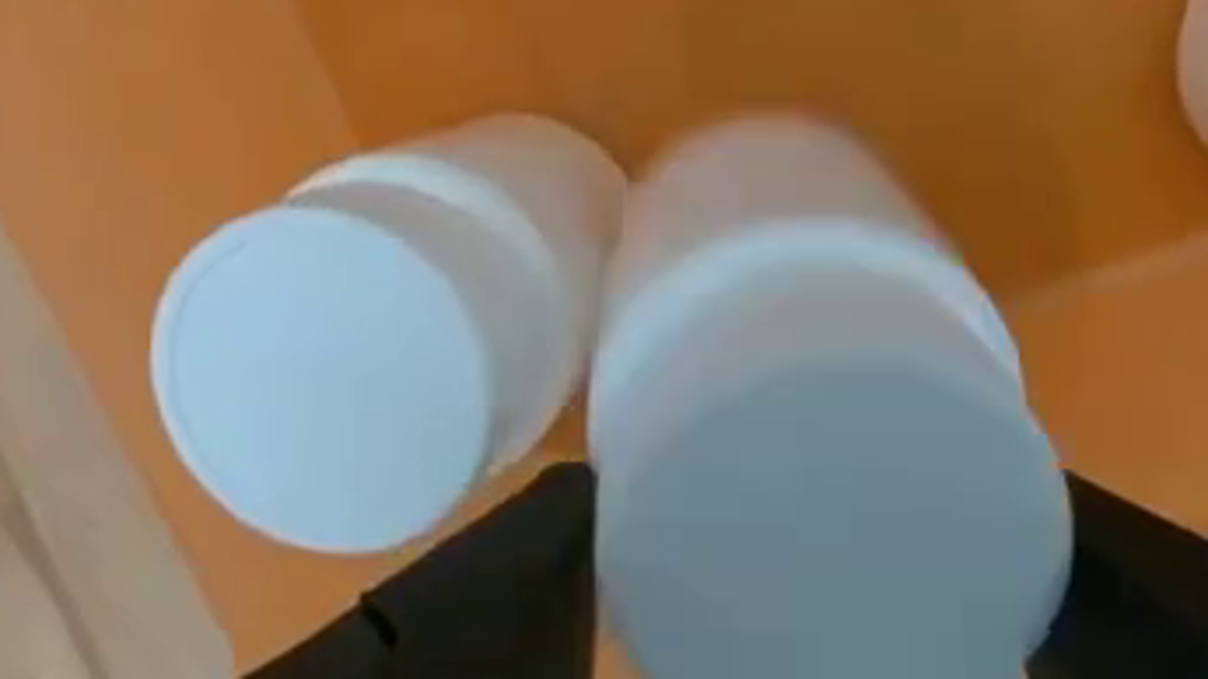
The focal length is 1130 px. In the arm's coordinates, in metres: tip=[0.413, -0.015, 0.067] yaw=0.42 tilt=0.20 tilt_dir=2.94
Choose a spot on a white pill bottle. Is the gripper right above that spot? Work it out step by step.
White pill bottle: at (807, 467)
Where the gripper would land: (796, 504)
Gap right in the image ~ 0.002 m
Gap up in the image ~ 0.014 m
Image right, in the arm's axes = (cos(yaw), sin(yaw)) = (cos(0.42), sin(0.42)) = (0.913, 0.408)
Image up, in the arm's axes = (-sin(yaw), cos(yaw)) = (-0.408, 0.913)
Move = gap right * image right + gap up * image up = 0.002 * (0.913, 0.408) + 0.014 * (-0.408, 0.913) = (-0.004, 0.014) m
Target = tip + move = (0.413, -0.015) + (-0.004, 0.014) = (0.409, -0.001) m
Distance to move = sqrt((-0.004)**2 + 0.014**2) = 0.015 m
Lined up (within 0.02 m)? 0.015 < 0.02, so yes
